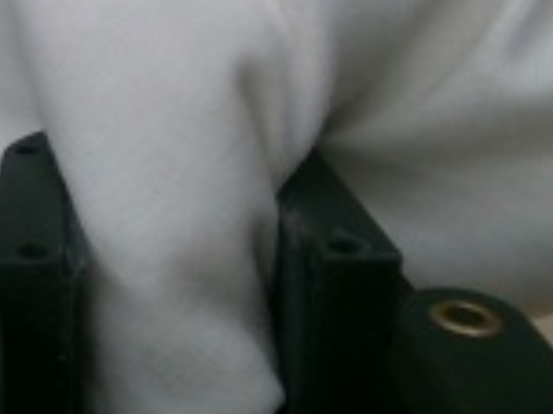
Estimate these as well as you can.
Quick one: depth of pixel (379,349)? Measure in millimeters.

About 77 mm

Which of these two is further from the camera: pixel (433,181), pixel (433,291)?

Pixel (433,181)

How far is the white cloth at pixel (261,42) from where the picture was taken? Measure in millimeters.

About 78 mm

